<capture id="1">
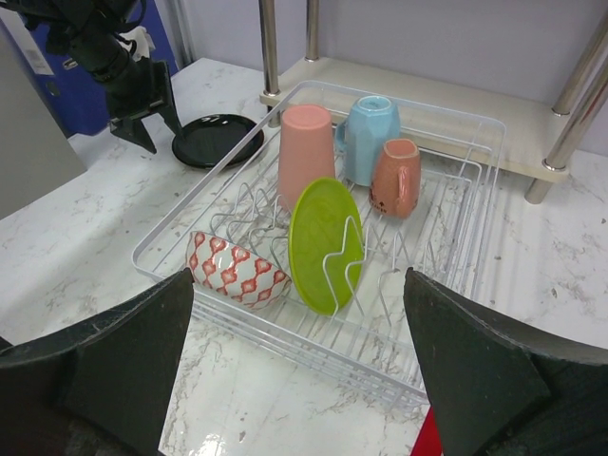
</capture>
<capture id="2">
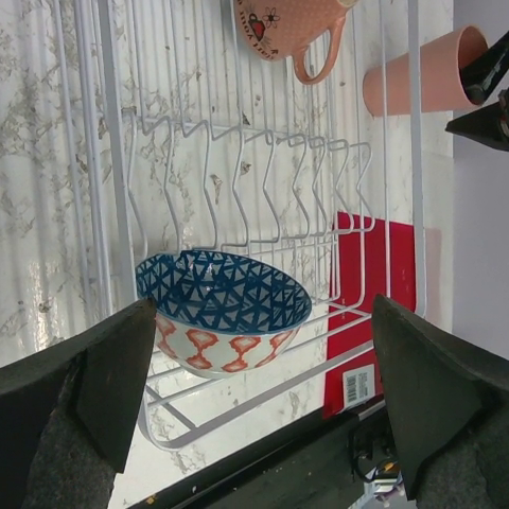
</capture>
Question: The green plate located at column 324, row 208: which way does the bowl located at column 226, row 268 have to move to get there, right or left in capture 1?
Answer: right

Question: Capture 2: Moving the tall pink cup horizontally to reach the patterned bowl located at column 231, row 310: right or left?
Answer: left

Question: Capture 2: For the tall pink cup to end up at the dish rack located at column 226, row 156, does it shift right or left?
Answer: left

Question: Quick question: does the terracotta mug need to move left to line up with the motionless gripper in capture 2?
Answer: yep

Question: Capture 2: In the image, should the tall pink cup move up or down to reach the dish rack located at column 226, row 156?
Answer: down

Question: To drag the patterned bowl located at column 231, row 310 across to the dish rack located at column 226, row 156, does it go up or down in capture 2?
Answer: up

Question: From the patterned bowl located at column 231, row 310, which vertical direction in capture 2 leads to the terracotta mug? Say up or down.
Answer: up

